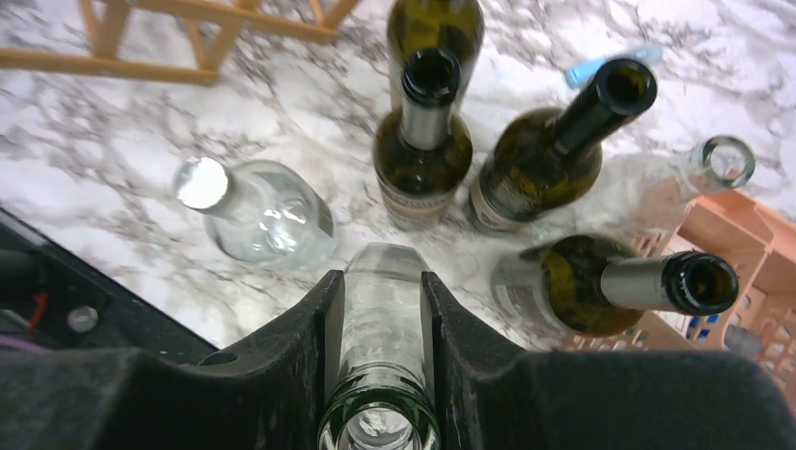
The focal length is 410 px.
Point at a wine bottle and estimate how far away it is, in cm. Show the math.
Position in the image: (575, 285)
Edge pixels: (609, 335), (619, 242)
Size in pixels = √((619 − 609)² + (335 − 242)²) = 94 px
Physical size ≈ 6.1 cm
Distance from the camera = focal length × physical size ÷ size in pixels = 410 × 6.1 ÷ 94 = 26.6 cm
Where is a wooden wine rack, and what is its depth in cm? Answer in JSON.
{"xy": [211, 56], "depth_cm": 46.7}
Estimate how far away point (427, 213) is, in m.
0.35
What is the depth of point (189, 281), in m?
0.47
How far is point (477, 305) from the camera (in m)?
0.46
